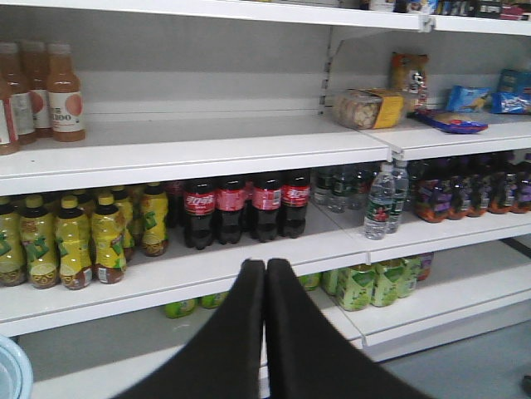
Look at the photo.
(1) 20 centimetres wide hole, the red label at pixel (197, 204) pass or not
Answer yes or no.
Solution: yes
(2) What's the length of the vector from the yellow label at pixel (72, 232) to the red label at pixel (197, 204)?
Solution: approximately 28.4 centimetres
